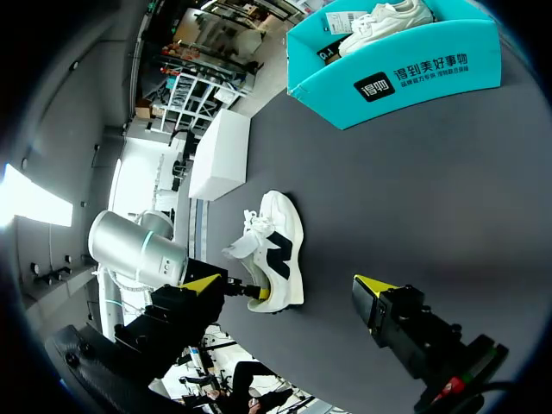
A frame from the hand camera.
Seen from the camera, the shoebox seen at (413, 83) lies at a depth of 0.18 meters.
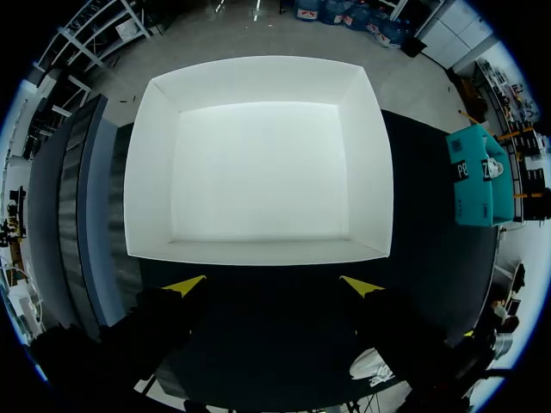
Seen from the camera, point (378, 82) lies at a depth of 0.35 meters.
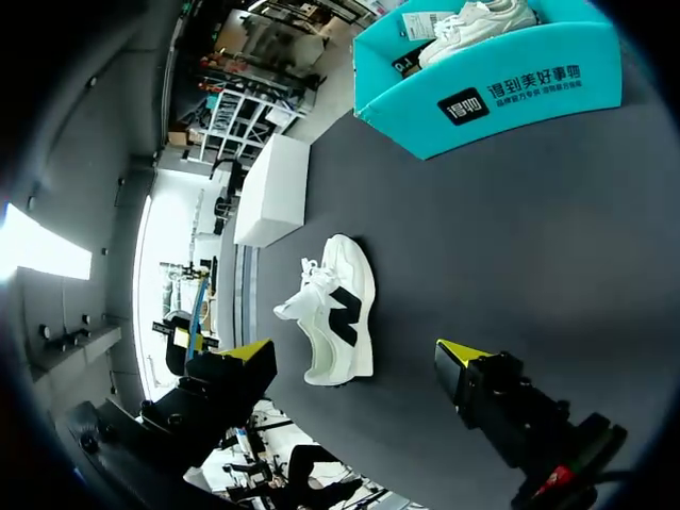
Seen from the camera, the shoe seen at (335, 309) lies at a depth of 0.37 meters.
